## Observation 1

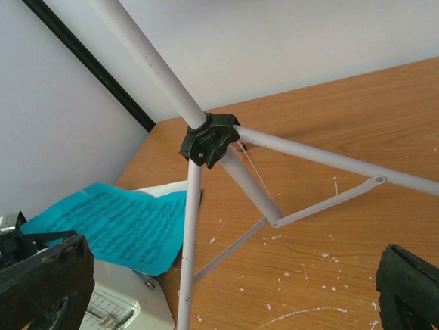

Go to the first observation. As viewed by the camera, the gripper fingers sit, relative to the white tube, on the right.
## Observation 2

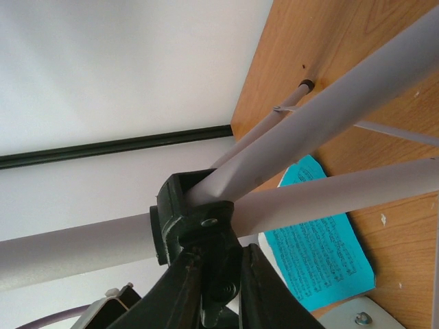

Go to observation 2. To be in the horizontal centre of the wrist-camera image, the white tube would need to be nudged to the left.
